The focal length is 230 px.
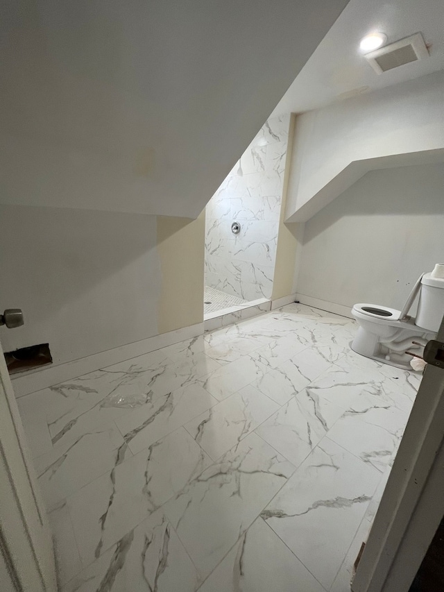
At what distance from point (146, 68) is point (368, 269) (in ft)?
9.08

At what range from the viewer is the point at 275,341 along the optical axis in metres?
2.31

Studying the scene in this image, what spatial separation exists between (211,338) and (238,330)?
355 millimetres

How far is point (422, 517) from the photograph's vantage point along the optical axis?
0.52m

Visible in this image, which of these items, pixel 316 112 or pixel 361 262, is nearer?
pixel 316 112

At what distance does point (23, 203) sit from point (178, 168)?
2.86ft

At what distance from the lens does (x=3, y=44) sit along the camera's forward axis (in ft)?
2.10

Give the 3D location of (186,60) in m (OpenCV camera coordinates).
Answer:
(-0.13, -0.85, 0.83)

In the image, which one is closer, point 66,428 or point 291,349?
point 66,428

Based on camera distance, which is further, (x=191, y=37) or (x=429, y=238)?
(x=429, y=238)

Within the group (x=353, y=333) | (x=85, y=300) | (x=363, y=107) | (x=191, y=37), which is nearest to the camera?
(x=191, y=37)

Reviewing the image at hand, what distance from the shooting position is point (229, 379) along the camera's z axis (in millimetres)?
1720

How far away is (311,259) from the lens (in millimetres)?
3158

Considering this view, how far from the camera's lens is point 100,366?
1763 millimetres

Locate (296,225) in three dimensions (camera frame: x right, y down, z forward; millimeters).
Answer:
(988, -938, 3039)

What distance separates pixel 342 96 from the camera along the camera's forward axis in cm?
203

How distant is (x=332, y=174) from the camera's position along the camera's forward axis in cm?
230

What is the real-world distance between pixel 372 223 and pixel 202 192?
81.2 inches

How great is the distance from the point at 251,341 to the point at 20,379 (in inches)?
70.2

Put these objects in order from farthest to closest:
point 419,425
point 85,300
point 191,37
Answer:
point 85,300
point 191,37
point 419,425

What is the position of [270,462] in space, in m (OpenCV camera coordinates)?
(0.24, 0.83, 1.14)

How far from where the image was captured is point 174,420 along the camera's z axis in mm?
1341

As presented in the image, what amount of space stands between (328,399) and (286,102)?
262cm
